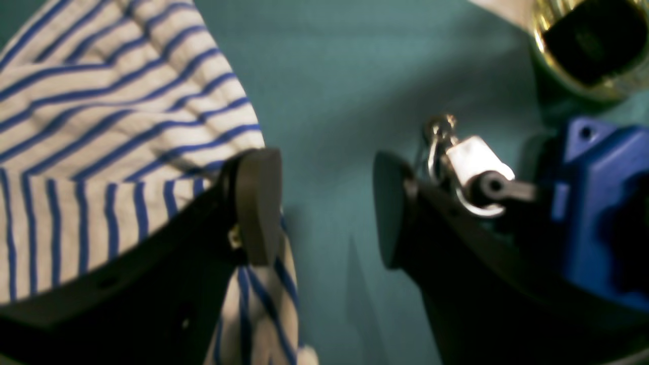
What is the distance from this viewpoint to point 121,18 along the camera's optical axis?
17.8 cm

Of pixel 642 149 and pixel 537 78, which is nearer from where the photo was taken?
pixel 642 149

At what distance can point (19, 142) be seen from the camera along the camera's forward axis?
0.174 meters

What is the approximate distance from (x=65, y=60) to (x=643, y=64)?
1.115ft

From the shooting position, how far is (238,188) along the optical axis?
0.082m

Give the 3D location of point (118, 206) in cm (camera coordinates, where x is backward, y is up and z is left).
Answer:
(-17.3, -1.5, 12.9)

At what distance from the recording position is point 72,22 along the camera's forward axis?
0.177m

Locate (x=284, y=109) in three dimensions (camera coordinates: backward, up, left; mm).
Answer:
(-179, 47, 26)

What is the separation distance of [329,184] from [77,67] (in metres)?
0.178

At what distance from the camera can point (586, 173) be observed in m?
0.142

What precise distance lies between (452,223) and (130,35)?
0.217m

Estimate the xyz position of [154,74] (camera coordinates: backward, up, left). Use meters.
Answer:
(-0.176, 0.069, 0.109)

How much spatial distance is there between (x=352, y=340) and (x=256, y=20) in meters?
0.214

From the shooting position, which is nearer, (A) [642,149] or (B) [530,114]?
(A) [642,149]

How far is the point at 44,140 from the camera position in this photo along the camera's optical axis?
174mm

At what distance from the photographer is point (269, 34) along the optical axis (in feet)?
0.594

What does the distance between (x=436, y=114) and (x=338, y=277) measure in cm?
12.1

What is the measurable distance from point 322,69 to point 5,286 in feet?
0.807

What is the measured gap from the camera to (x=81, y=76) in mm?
175

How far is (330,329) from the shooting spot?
0.174 metres

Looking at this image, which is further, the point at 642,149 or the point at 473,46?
the point at 473,46
